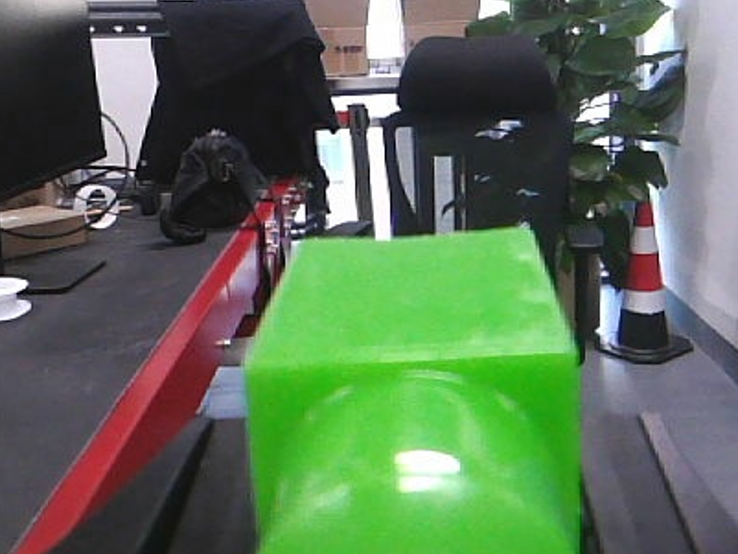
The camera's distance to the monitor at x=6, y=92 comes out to 1.36 metres.
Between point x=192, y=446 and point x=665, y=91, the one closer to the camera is point x=192, y=446.
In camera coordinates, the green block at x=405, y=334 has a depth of 0.09 metres.
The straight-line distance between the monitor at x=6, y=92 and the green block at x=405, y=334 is 1.40 metres.
